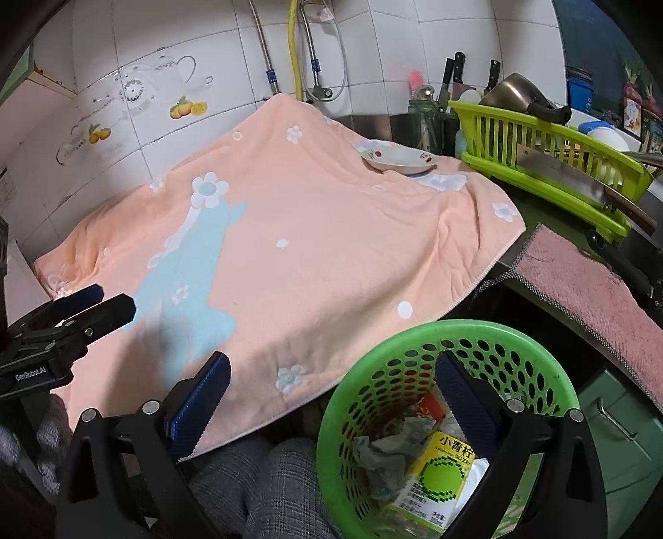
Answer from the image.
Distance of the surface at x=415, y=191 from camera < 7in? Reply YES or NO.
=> NO
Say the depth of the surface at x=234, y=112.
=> ~21.0in
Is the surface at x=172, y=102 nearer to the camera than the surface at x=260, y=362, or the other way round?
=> The surface at x=260, y=362
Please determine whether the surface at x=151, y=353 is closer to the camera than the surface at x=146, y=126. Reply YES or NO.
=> YES
